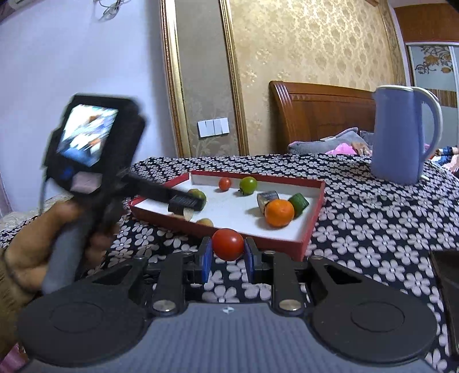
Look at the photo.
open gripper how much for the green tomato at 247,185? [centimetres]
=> 3.4 centimetres
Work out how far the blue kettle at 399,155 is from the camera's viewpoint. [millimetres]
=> 374 millimetres
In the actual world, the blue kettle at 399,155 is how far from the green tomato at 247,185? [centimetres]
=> 36.7 centimetres
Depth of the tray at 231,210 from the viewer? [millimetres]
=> 379 millimetres
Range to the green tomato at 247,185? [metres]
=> 0.419 metres
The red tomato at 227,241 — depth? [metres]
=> 0.133 metres
